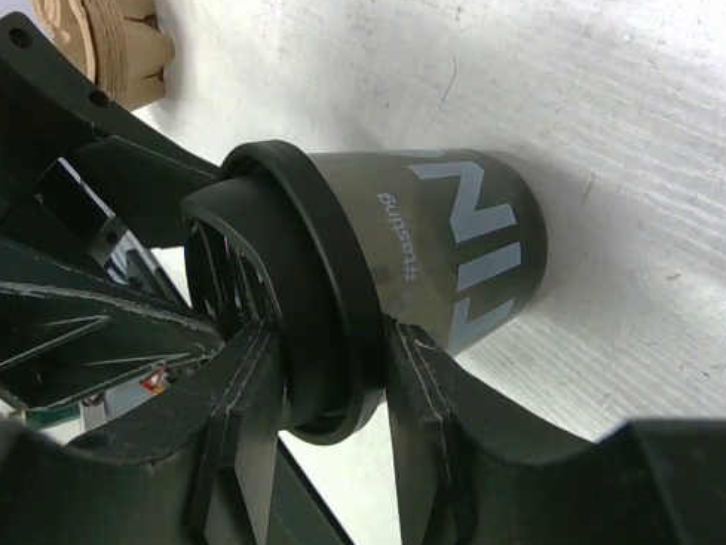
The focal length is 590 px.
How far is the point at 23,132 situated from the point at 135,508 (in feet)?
0.652

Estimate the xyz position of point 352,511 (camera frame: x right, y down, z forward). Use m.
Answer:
(-0.007, 0.147, 0.368)

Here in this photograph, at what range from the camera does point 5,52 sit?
0.185m

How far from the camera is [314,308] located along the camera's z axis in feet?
0.447

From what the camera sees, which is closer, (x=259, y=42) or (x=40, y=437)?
(x=40, y=437)

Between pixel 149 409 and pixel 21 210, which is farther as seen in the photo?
pixel 21 210

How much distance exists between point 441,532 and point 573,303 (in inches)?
5.11

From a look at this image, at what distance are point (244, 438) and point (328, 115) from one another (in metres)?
0.219

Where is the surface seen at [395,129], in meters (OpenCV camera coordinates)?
(0.014, -0.062, 0.250)

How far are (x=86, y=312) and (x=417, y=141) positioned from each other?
0.467ft

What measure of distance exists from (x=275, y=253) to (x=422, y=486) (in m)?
0.061

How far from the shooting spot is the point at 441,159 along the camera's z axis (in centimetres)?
18.4

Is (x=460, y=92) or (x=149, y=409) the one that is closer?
(x=149, y=409)

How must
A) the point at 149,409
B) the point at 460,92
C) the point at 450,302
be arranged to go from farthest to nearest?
1. the point at 460,92
2. the point at 450,302
3. the point at 149,409

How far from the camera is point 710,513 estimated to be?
34 mm

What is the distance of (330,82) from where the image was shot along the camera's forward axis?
10.96 inches

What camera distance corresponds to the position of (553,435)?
0.080m

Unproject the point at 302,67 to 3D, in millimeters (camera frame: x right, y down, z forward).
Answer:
(-31, -106, 295)

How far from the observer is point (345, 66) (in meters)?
0.267

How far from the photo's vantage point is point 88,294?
16.4cm

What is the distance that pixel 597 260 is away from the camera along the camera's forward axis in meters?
0.190

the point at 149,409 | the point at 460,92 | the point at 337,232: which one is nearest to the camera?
the point at 149,409

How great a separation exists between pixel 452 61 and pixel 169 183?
4.48 inches
